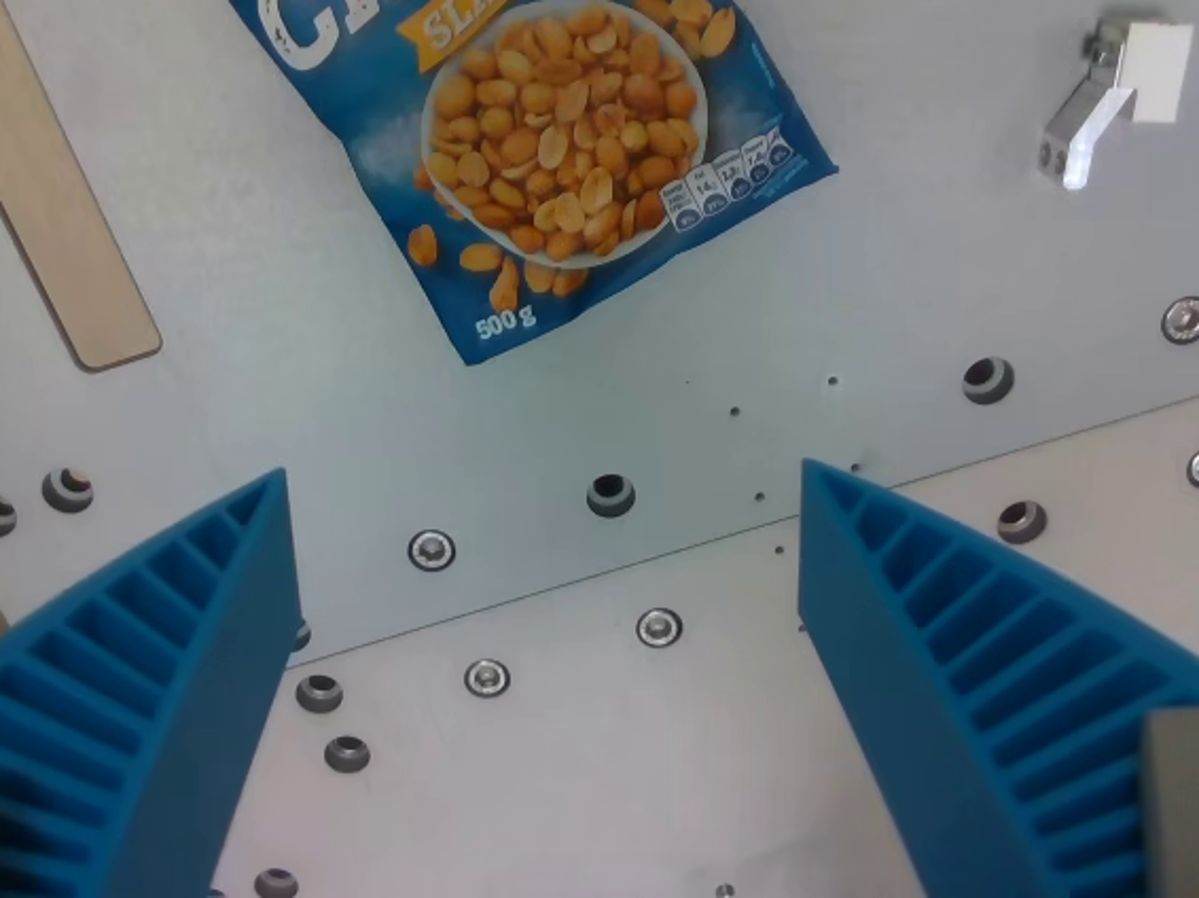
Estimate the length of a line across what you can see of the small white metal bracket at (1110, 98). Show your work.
True span ≈ 2.8 cm
Endpoints: (1079, 83), (1163, 124)
Apparent span = √((1163 - 1079)² + (124 - 83)²) = 93 px
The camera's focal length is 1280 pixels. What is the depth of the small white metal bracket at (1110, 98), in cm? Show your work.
Distance = focal length · true span / apparent span = 1280 · 2.8 / 93 = 38.5 cm
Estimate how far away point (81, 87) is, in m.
0.407
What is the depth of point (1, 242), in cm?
42.9
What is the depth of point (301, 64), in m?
0.388
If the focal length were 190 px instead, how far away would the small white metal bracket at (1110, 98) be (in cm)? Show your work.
Distance = focal length · true span / apparent span = 190 · 2.8 / 93 = 5.7 cm
